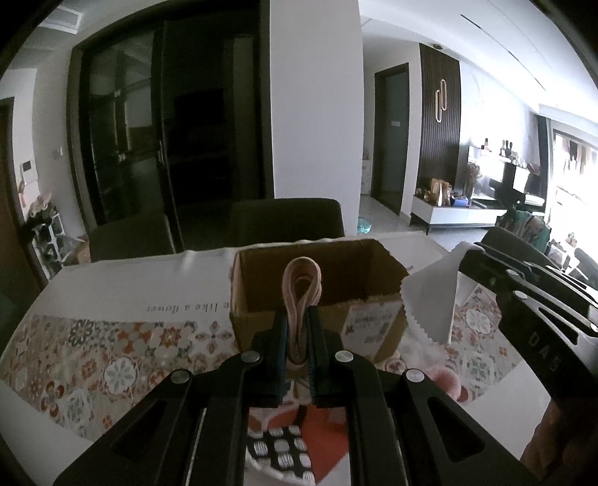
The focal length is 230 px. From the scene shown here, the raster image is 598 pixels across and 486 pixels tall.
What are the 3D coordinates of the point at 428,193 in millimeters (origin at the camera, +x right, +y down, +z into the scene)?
(1486, -692, 2230)

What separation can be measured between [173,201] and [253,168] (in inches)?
24.70

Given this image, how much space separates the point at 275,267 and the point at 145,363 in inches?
11.93

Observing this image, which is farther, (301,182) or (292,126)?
(301,182)

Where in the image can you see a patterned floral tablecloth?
(93, 359)

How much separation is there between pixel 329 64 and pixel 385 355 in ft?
5.019

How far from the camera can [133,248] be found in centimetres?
65.0

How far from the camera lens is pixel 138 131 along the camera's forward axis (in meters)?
1.146

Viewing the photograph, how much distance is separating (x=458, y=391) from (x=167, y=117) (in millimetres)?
1832

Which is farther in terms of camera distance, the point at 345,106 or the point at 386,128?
the point at 386,128

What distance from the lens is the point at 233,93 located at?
1.210m

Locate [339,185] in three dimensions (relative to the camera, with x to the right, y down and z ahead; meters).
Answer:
(0.294, -0.464, 1.495)

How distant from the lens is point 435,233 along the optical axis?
92.40 inches

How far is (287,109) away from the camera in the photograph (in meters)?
1.184

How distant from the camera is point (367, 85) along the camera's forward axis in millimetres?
2831

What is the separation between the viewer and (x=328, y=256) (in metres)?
0.379

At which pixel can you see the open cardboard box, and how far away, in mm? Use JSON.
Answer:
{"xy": [378, 269], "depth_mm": 373}

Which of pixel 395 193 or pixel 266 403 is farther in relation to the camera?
pixel 395 193

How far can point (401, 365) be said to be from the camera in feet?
1.060
